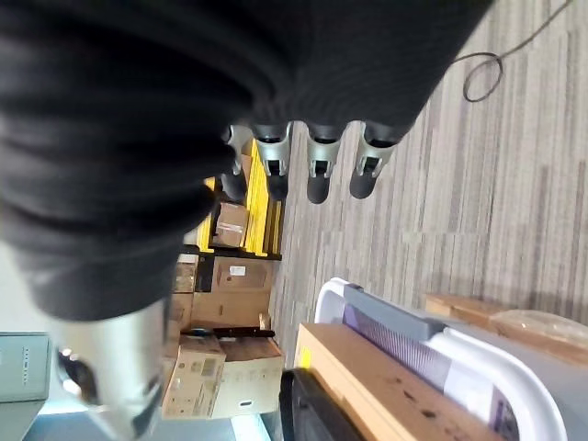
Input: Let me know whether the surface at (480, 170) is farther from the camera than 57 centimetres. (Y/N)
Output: Y
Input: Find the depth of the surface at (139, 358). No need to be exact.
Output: 9 centimetres
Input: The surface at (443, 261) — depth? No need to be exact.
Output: 91 centimetres
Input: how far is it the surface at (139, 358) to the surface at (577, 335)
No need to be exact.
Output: 76 centimetres
